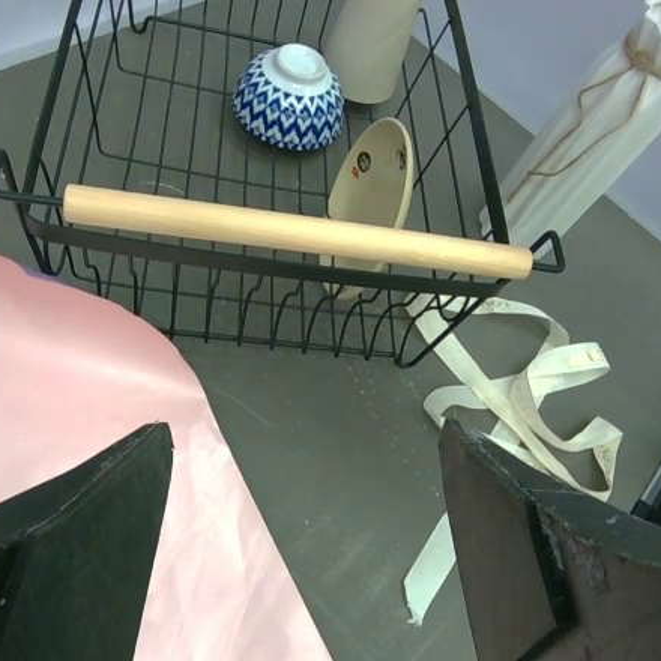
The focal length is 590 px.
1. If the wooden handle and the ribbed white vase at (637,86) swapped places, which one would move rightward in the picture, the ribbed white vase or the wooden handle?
The wooden handle
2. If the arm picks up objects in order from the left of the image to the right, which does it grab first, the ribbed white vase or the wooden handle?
The wooden handle
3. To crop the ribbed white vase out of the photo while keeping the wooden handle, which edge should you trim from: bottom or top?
Top
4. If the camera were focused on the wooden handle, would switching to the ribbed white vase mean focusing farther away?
Yes
